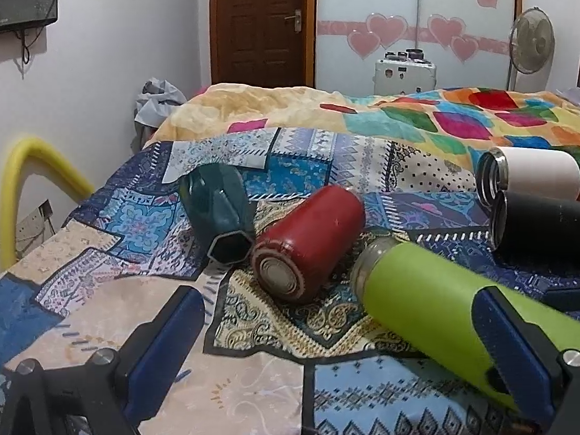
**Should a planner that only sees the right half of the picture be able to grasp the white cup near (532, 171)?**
yes

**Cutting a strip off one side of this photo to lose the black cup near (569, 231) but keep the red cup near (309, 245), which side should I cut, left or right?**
right

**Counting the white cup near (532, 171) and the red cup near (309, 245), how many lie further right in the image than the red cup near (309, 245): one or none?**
one

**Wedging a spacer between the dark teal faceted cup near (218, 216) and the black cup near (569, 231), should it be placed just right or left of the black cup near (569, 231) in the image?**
left

